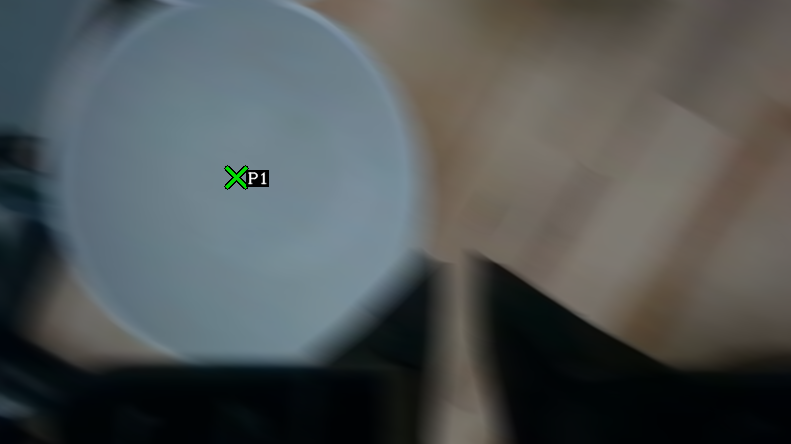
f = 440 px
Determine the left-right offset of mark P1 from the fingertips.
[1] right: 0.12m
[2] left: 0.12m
2
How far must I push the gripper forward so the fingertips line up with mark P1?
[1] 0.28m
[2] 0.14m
2
